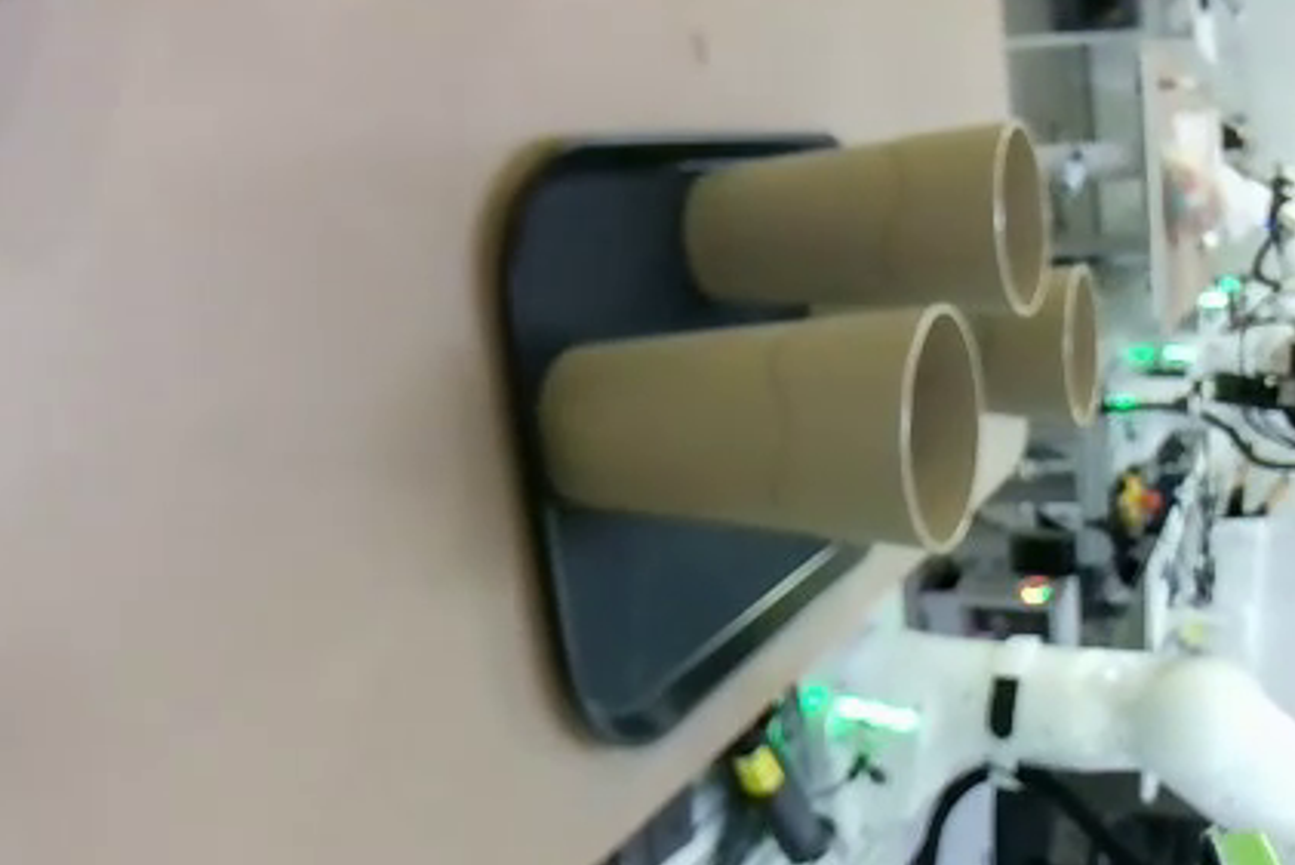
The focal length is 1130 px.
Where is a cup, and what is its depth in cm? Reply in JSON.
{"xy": [921, 220], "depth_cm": 46.3}
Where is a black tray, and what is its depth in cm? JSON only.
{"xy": [662, 604], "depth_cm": 52.2}
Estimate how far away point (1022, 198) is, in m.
0.52
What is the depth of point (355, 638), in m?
0.35
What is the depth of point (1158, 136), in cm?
207.1
